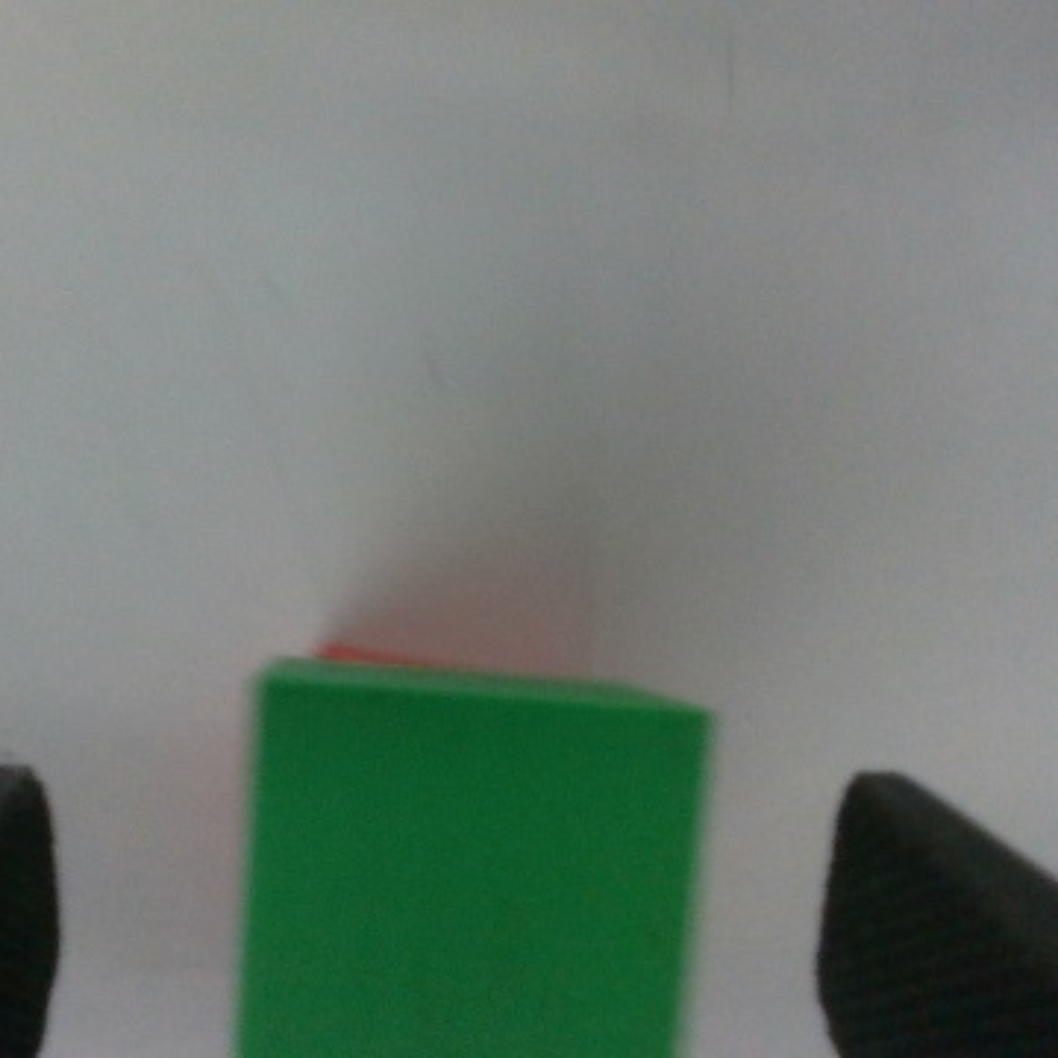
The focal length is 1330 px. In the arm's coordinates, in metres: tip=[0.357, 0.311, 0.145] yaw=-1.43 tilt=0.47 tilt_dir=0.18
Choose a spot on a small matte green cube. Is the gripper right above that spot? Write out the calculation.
Small matte green cube: at (474, 812)
Where the gripper would land: (425, 830)
Gap right in the picture ≈ 0.006 m
Gap up in the picture ≈ 0.002 m
Picture right, in the arm's axes = (cos(yaw), sin(yaw)) = (cos(-1.43), sin(-1.43)) = (0.140, -0.990)
Picture up, in the arm's axes = (-sin(yaw), cos(yaw)) = (0.990, 0.140)
Move = gap right × picture right + gap up × picture up = 0.006 × (0.140, -0.990) + 0.002 × (0.990, 0.140) = (0.003, -0.006) m
Goal = tip + move = (0.357, 0.311) + (0.003, -0.006) = (0.360, 0.305) m
Distance to move = √(0.003² + (-0.006)²) = 0.007 m
Lined up (within 0.02 m)? 0.007 < 0.02, so yes
